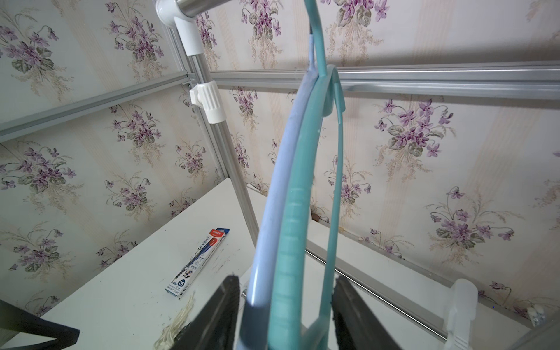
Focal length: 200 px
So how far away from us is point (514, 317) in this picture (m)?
0.364

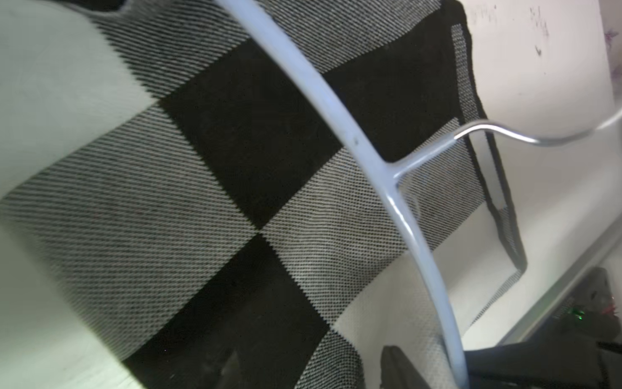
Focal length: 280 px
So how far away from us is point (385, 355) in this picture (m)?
0.088

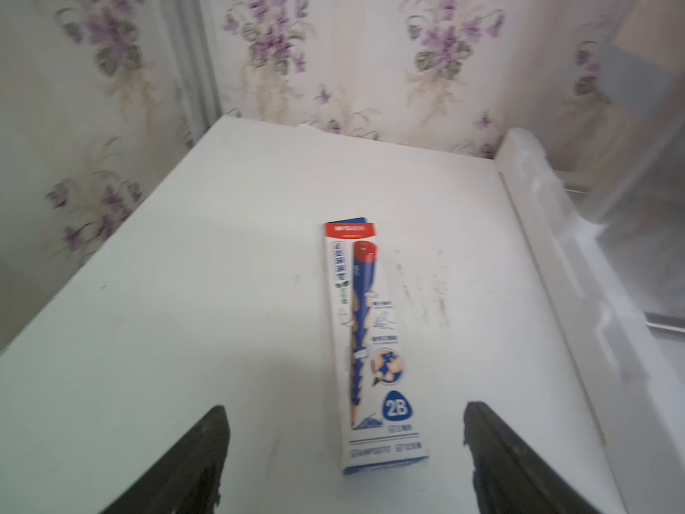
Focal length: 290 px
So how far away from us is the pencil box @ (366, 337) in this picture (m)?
0.196

